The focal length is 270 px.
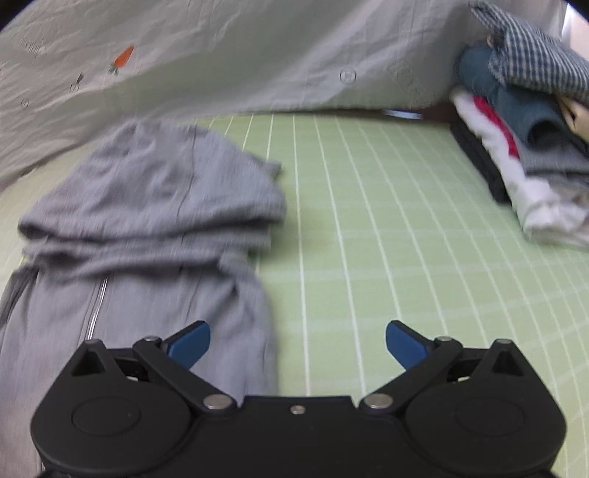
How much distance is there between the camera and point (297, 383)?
16.5 cm

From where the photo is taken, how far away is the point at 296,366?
0.173 metres

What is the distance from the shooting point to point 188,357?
3.89 inches

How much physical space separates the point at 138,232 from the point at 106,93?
0.430 m

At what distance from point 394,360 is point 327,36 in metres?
0.465

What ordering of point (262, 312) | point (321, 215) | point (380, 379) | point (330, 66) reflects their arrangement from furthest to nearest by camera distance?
point (330, 66) > point (321, 215) > point (262, 312) > point (380, 379)

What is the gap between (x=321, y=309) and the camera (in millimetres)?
203

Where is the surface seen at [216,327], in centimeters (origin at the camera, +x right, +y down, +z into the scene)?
(-6.2, 5.2, 19.1)

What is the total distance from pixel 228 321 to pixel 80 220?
7.92 inches

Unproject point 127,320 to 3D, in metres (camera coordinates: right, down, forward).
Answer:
(-0.140, 0.052, 0.187)

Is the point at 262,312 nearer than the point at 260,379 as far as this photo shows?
No

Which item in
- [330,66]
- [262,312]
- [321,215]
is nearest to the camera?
[262,312]

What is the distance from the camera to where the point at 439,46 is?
29.1 cm

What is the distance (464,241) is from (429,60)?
0.988ft

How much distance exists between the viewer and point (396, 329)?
0.112m

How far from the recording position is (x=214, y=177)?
0.249 meters

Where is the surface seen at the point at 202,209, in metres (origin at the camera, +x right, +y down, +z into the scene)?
(-0.084, -0.041, 0.224)

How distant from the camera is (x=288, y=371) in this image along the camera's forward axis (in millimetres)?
171

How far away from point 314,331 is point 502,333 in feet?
0.532

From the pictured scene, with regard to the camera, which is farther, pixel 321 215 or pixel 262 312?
pixel 321 215

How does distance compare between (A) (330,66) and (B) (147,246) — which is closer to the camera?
(B) (147,246)

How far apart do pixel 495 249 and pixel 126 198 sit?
15.57 inches

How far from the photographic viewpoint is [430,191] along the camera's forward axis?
1.011ft
